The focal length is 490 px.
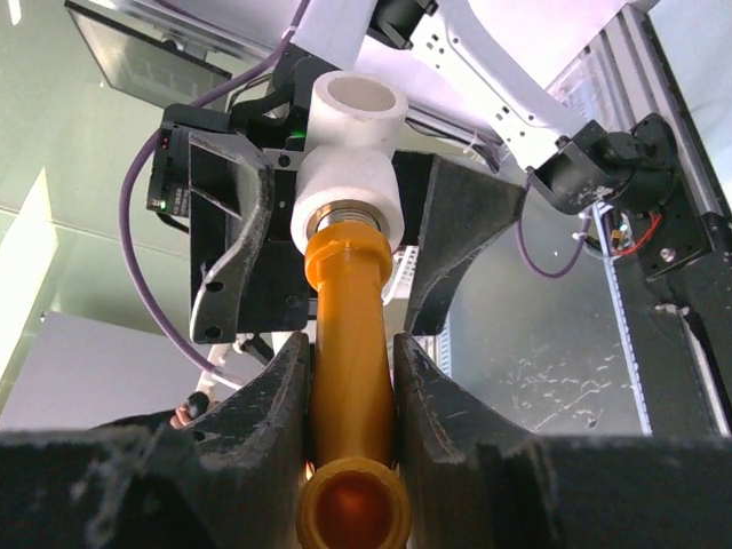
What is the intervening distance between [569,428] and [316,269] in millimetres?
531

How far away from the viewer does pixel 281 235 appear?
0.244m

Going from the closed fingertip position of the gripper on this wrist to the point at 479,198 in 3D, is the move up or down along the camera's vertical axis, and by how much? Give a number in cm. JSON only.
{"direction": "up", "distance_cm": 5.0}

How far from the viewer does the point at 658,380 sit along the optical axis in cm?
49.1

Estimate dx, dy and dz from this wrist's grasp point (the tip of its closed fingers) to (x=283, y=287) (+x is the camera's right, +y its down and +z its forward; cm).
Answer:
(-3.9, -1.1, 10.2)

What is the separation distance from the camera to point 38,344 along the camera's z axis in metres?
1.802

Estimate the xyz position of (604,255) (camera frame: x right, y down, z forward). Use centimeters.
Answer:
(29.0, -2.3, 60.2)

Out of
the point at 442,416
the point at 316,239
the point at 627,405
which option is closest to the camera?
the point at 442,416

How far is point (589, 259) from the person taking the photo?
24.47 inches

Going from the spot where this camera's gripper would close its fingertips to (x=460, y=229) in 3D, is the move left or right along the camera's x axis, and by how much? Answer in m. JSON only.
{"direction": "right", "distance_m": 0.045}

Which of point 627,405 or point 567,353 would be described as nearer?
point 627,405

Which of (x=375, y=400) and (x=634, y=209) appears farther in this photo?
(x=634, y=209)

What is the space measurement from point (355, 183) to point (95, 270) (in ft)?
5.929

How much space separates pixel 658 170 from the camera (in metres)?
0.516

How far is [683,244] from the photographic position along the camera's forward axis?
500 mm

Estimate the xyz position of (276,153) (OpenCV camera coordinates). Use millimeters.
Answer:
(-44, -59, 240)

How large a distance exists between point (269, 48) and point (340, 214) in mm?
707

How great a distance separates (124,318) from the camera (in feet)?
6.412

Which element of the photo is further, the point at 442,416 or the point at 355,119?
the point at 355,119

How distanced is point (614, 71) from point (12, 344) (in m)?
2.468

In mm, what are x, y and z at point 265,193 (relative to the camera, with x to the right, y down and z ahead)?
(-32, -26, 159)

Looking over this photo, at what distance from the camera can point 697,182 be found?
0.514 m

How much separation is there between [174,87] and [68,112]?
59.5 centimetres

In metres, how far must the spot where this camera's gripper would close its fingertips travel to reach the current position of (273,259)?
0.107

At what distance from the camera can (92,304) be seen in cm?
187.2

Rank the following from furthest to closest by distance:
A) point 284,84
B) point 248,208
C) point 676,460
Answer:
point 284,84 → point 248,208 → point 676,460

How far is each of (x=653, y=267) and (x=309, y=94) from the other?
41.6 cm
